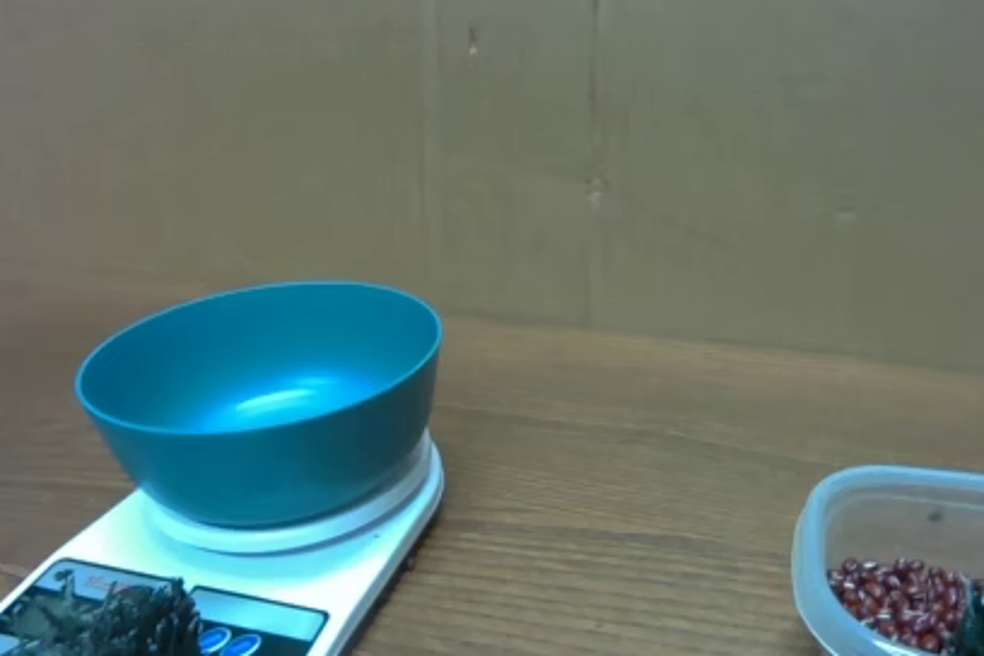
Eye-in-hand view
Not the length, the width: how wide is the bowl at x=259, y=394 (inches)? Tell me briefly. In reality, the bowl at x=259, y=394 is 5.5 inches wide.
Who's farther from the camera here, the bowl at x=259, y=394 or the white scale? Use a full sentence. Measured from the camera, the farther of the bowl at x=259, y=394 and the white scale is the bowl.
